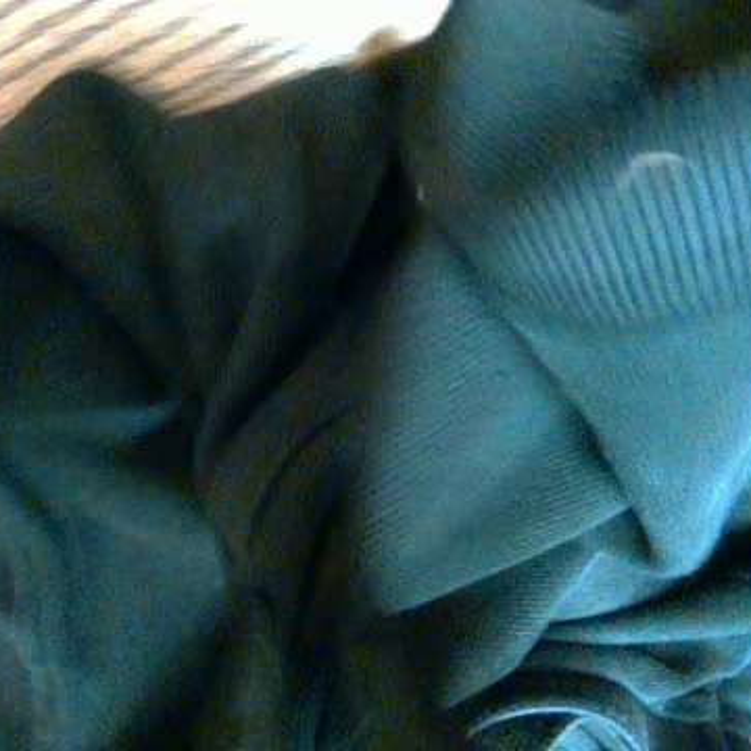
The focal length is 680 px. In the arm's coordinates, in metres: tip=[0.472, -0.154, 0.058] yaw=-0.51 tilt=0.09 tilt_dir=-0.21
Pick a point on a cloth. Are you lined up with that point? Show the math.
Cloth: at (386, 414)
Going straight down, the gripper lands at: (302, 543)
Gap right in the picture ~ 0.013 m
Gap up in the picture ~ 0.021 m
Picture right, in the arm's axes = (cos(yaw), sin(yaw)) = (cos(-0.51), sin(-0.51)) = (0.873, -0.488)
Picture up, in the arm's axes = (-sin(yaw), cos(yaw)) = (0.488, 0.873)
Move = gap right * picture right + gap up * picture up = 0.013 * (0.873, -0.488) + 0.021 * (0.488, 0.873) = (0.022, 0.012) m
New position = tip + move = (0.472, -0.154) + (0.022, 0.012) = (0.494, -0.142) m
Distance to move = sqrt(0.022**2 + 0.012**2) = 0.025 m
Lined up (within 0.02 m)? 0.025 >= 0.02, so no
